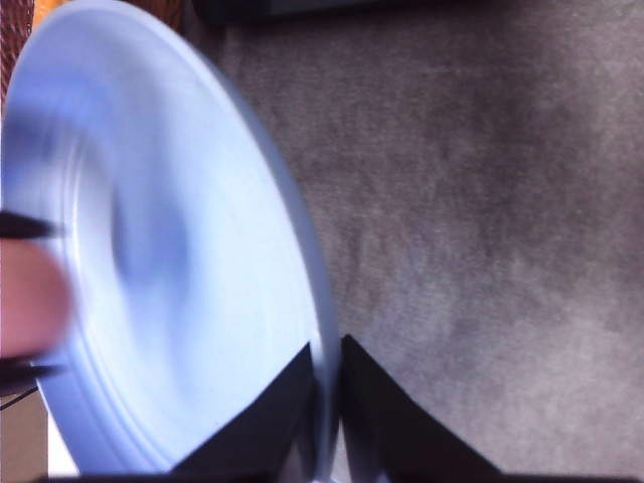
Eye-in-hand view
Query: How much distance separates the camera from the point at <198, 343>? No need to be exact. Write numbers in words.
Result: Seven inches
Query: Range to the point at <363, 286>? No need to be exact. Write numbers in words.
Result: Eight inches
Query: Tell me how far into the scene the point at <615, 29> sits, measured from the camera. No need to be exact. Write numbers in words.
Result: Five inches
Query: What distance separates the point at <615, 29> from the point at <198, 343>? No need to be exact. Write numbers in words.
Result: Seven inches
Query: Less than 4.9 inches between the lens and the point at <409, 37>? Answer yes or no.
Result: No
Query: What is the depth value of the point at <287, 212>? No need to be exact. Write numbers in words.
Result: Four inches
